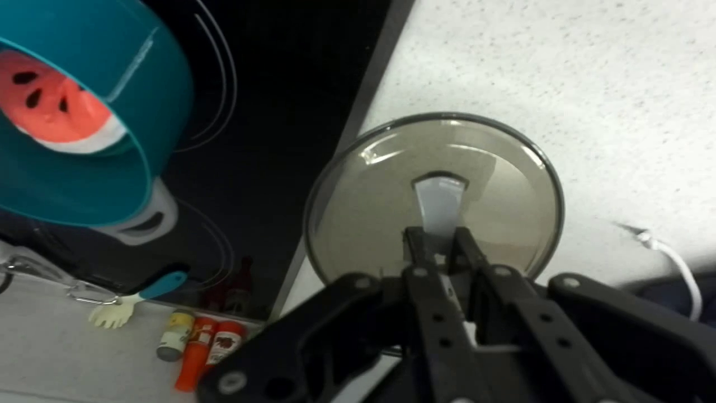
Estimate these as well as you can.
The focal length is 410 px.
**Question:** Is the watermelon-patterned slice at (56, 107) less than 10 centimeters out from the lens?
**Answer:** no

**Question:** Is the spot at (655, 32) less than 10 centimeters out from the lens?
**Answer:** no

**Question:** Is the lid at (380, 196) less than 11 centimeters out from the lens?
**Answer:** no

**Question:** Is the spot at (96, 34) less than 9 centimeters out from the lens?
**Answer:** no

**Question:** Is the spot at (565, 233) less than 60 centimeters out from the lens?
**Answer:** yes

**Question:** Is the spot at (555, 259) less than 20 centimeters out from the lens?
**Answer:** no

